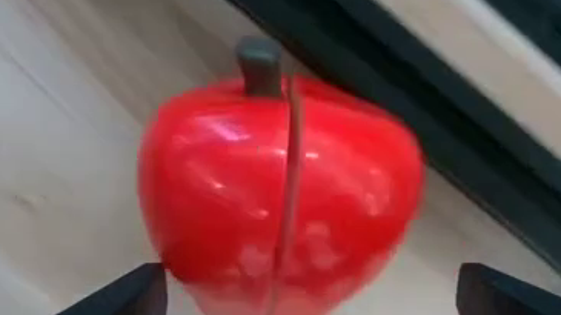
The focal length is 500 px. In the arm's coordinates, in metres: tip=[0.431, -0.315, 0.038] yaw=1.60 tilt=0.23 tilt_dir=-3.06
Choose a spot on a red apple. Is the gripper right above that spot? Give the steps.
Red apple: at (278, 202)
Where the gripper would land: (328, 285)
Gap right in the picture ≈ -0.010 m
Gap up in the picture ≈ 0.020 m
Picture right, in the arm's axes = (cos(yaw), sin(yaw)) = (cos(1.60), sin(1.60)) = (-0.029, 1.000)
Picture up, in the arm's axes = (-sin(yaw), cos(yaw)) = (-1.000, -0.029)
Move = gap right × picture right + gap up × picture up = -0.010 × (-0.029, 1.000) + 0.020 × (-1.000, -0.029) = (-0.020, -0.011) m
Goal = tip + move = (0.431, -0.315) + (-0.020, -0.011) = (0.411, -0.326) m
Distance to move = √((-0.020)² + (-0.011)²) = 0.023 m
Lined up (within 0.02 m)? 0.023 ≥ 0.02, so no
